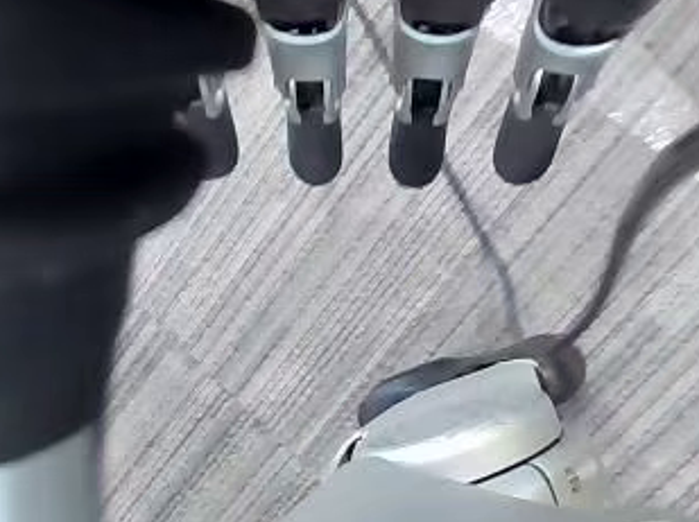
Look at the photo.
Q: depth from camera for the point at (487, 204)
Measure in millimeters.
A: 578 millimeters
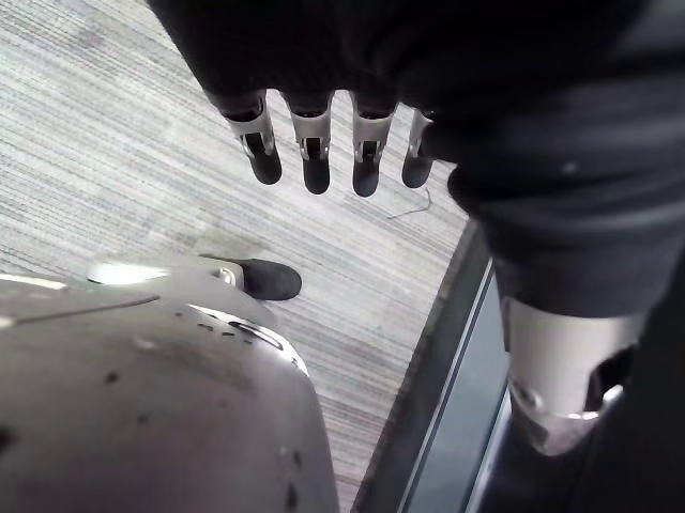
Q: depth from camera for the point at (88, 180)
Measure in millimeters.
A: 429 millimeters
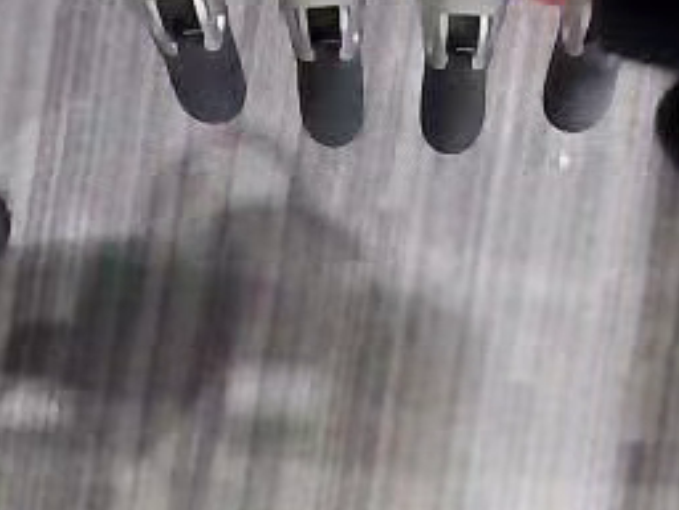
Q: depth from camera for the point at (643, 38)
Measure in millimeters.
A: 75 millimeters
